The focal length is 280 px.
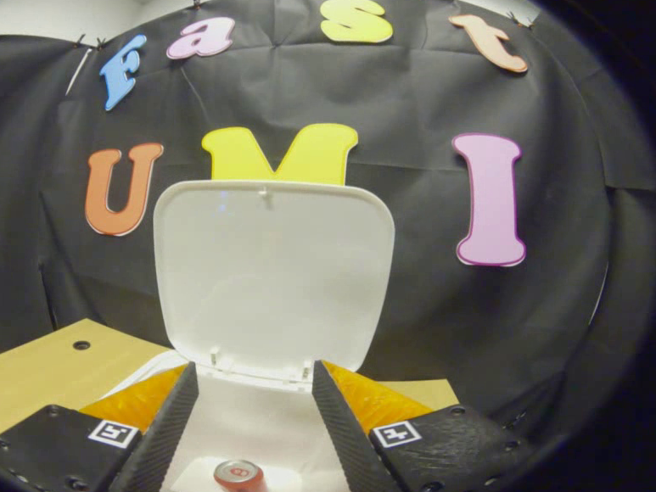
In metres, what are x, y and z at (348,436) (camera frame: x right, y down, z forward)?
(0.013, 0.077, 0.075)

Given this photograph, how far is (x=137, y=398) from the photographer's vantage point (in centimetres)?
7.5

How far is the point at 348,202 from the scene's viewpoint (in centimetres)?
18.4

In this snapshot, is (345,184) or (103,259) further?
(103,259)

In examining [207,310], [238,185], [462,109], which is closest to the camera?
[238,185]

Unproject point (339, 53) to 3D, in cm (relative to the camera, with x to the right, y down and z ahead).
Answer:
(6.9, -51.6, 48.8)

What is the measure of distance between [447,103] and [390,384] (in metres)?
0.728

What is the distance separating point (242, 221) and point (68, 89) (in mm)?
1232

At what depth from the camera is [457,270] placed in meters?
0.494

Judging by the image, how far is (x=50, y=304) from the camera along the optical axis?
59.1 centimetres

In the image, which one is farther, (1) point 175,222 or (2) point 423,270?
(2) point 423,270

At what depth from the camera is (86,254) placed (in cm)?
57.4

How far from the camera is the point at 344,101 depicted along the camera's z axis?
50.5 cm

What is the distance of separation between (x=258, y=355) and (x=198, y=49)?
868 mm

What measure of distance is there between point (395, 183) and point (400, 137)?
112 mm

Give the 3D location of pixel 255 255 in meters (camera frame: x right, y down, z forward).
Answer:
(-0.053, 0.008, 0.194)

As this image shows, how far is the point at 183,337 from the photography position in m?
0.215

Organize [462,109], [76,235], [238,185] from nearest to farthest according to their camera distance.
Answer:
1. [238,185]
2. [462,109]
3. [76,235]

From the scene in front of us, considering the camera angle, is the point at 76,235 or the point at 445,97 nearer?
the point at 445,97

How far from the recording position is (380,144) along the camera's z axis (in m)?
0.503

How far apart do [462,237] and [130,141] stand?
869 mm

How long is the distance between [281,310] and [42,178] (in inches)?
42.66

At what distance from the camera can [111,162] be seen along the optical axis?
1.832ft
